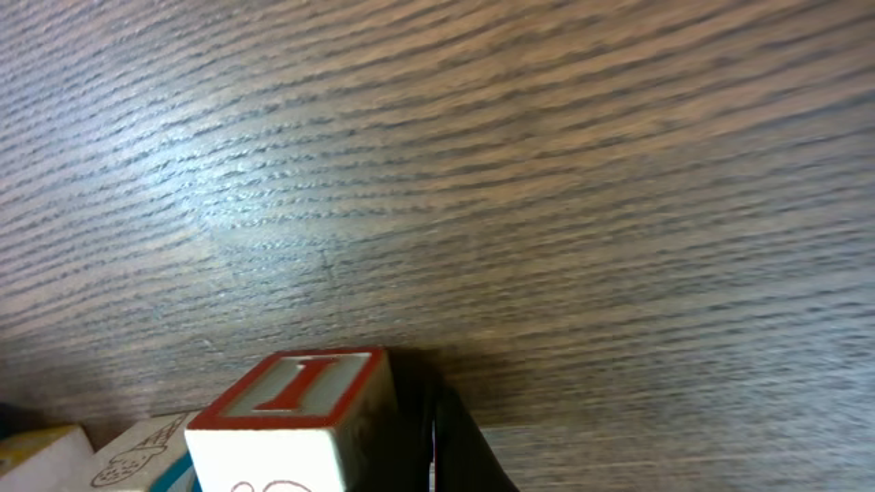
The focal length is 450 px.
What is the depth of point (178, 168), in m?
0.10
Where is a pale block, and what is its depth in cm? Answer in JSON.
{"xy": [141, 463], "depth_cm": 9.4}
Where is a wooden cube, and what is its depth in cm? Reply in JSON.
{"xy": [278, 436], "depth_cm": 7.2}
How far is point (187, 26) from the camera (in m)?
0.09
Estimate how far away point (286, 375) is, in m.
0.09
